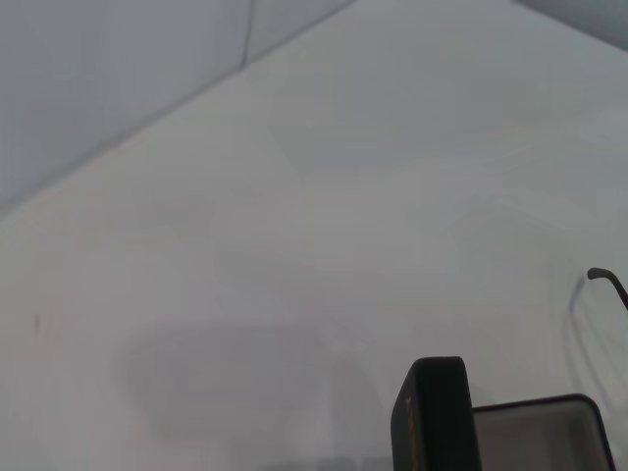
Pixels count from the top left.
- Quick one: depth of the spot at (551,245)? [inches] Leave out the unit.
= 16.4
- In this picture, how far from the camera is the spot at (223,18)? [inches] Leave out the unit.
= 17.3
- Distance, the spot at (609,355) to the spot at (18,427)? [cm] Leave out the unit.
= 32.1
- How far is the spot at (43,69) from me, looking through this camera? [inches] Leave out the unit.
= 12.5
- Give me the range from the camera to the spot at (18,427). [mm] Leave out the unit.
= 264
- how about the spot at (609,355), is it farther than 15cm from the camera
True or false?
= True.
